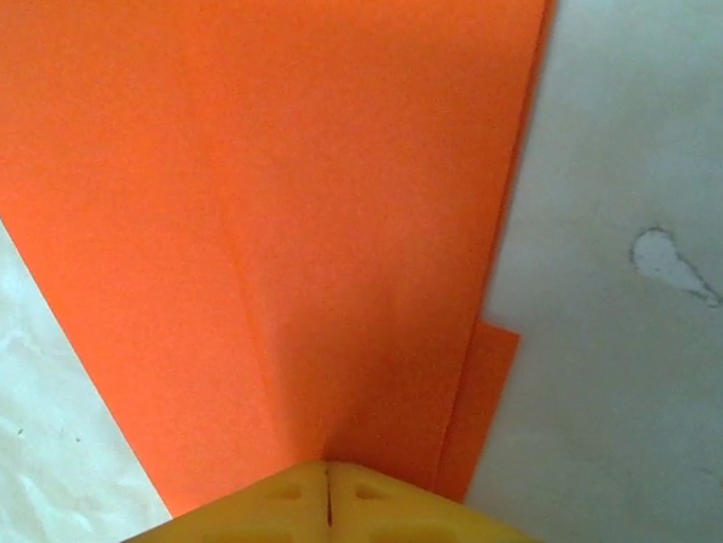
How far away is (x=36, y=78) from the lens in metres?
0.095

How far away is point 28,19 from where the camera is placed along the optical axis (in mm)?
93

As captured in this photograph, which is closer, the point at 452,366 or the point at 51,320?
the point at 452,366

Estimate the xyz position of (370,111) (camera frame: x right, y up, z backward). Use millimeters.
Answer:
(1, 22, -77)

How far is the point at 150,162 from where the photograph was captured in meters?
0.092

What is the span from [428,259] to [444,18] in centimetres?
3.1

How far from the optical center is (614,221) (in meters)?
0.072

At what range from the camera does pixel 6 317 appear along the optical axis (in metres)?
0.110

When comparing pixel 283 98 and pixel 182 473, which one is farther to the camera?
pixel 182 473

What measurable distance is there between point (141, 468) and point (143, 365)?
0.022 metres

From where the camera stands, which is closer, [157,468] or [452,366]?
[452,366]

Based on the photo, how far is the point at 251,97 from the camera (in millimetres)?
83

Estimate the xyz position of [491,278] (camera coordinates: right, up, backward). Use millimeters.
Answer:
(18, -1, -78)

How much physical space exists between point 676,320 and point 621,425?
1.6cm

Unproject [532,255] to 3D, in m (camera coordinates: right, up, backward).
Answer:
(0.022, 0.002, -0.076)

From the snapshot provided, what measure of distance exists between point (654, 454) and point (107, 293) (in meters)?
0.090

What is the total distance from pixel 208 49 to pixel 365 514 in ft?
0.229

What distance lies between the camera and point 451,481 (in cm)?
8.6

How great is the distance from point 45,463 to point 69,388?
2.1cm

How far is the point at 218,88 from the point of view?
8.5 centimetres

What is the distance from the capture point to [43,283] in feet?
0.344
